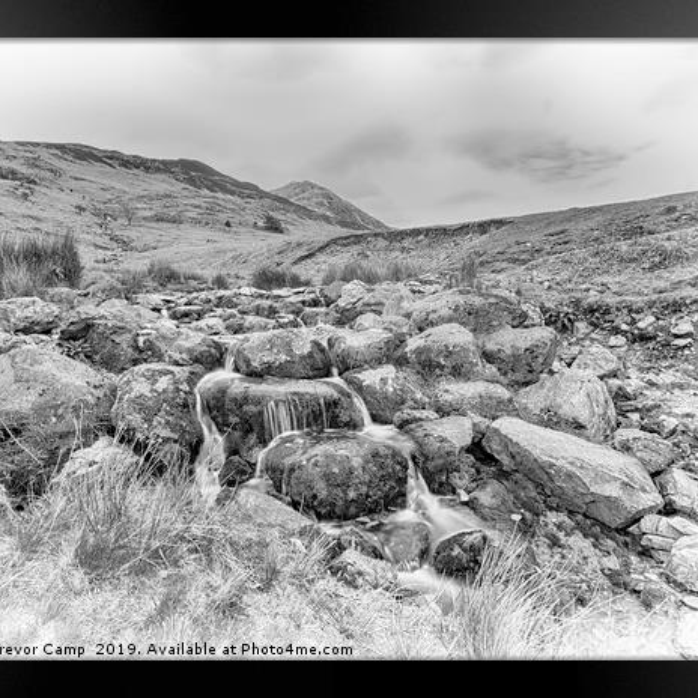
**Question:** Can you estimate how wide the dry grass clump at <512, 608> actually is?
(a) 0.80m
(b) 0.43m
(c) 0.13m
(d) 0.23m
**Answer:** b

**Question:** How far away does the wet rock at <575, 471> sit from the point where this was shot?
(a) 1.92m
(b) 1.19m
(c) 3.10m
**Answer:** a

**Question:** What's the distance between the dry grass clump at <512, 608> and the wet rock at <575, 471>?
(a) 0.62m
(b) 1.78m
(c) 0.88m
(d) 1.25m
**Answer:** a

